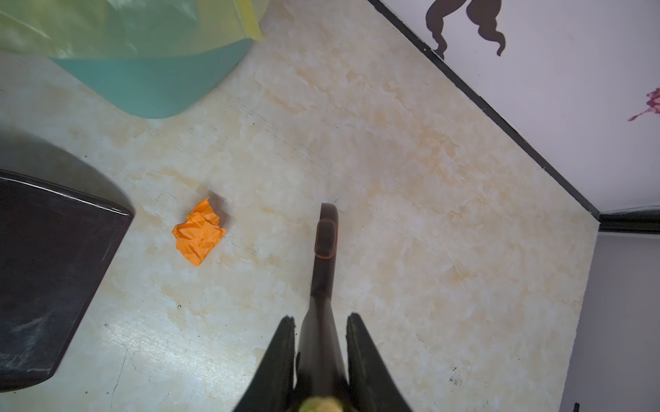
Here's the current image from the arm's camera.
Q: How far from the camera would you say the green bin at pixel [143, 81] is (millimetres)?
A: Around 179 mm
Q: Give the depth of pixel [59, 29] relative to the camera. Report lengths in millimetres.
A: Around 88 mm
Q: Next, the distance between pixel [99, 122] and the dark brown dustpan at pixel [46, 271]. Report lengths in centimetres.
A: Around 14.5 cm
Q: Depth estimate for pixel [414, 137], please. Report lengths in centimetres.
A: Around 37.0 cm
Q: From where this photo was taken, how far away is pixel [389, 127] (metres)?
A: Around 0.357 m
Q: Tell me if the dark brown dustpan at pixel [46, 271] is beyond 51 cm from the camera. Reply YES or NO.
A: NO
